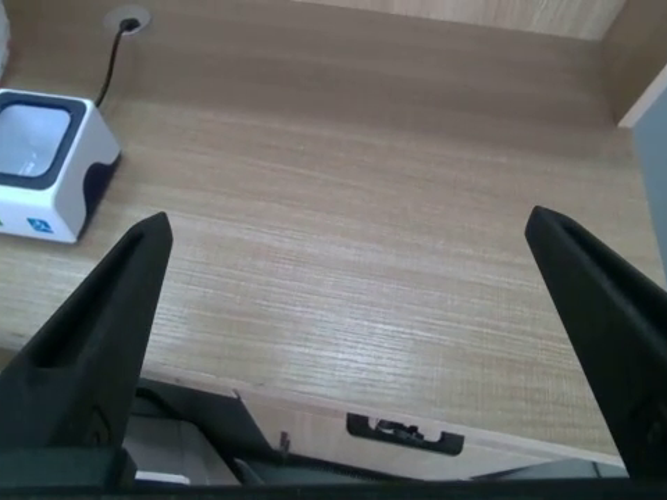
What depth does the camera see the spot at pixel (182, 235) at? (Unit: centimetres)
It's 39.8 centimetres away.
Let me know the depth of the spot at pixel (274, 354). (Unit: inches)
Maybe 13.9 inches.
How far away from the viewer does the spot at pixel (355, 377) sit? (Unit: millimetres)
Approximately 349 millimetres.
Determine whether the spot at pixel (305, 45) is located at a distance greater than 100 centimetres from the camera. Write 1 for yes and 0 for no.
0
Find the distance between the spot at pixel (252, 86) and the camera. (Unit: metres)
I'd say 0.501 metres.
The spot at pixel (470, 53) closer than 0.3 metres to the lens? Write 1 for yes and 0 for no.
0
